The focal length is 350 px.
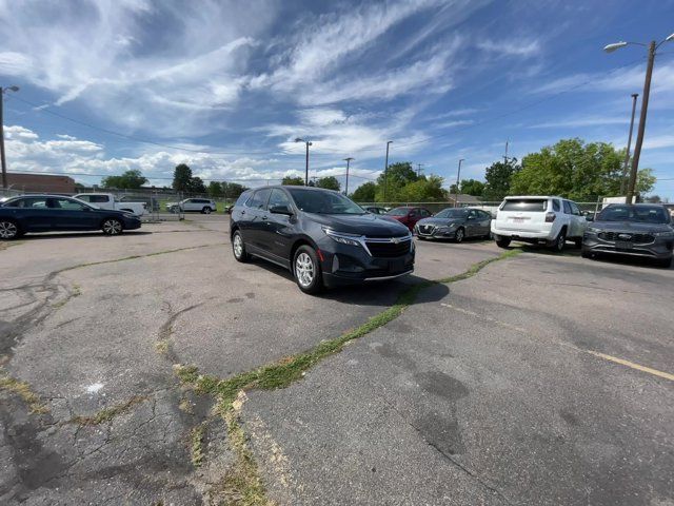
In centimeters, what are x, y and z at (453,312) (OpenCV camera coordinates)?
(155, 79, 469)

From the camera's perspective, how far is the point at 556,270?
314 inches

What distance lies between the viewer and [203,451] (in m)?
2.08

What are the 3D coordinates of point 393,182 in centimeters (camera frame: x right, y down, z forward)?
(1184, -1472, 7375)

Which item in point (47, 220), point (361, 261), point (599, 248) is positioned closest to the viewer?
point (361, 261)

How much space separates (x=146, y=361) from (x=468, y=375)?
284cm

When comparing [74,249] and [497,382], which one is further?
[74,249]

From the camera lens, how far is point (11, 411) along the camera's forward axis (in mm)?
2398

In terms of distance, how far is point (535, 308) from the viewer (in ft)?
16.4

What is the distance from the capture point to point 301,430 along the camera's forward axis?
7.50 feet

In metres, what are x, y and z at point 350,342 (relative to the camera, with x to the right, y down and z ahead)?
(0.14, 0.92, 3.64)

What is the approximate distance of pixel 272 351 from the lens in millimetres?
3400

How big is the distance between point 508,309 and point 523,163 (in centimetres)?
5422

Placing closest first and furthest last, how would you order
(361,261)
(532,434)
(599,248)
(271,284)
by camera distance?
1. (532,434)
2. (361,261)
3. (271,284)
4. (599,248)

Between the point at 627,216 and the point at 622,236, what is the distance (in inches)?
57.0

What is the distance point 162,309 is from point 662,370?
543 cm

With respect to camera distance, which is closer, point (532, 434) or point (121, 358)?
point (532, 434)

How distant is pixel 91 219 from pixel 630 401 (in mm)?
15541

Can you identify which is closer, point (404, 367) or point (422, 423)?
point (422, 423)

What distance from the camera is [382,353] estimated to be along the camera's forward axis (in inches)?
134

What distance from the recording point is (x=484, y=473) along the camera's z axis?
1961 mm

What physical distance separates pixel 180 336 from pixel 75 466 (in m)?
1.79

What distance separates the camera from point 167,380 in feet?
9.33
